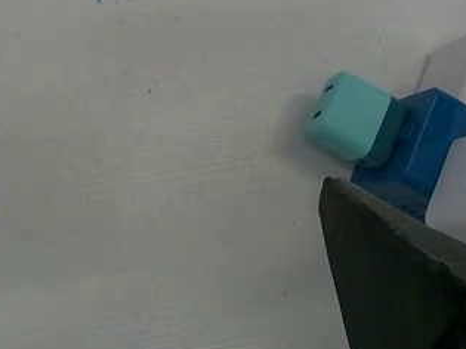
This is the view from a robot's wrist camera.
Q1. The blue socket cube near x=438, y=117 is the destination. Which way should the teal charger near x=357, y=123 be pushed: left or right?
A1. Right.

Q2. Is the teal charger near x=357, y=123 broader than 1 inch?
A2. Yes.

